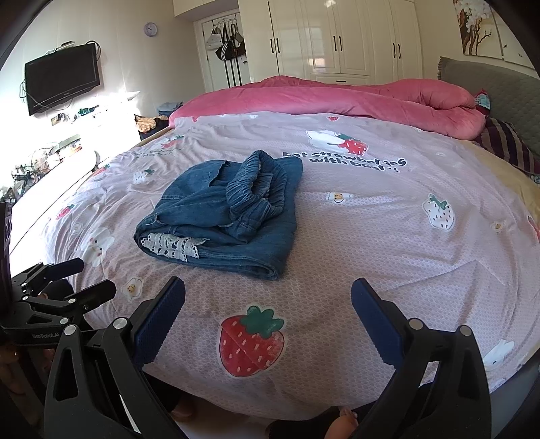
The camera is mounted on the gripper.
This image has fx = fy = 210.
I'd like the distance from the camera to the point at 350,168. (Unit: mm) 346 mm.
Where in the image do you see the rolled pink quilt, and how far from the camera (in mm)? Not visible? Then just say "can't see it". 371,97, 612 mm
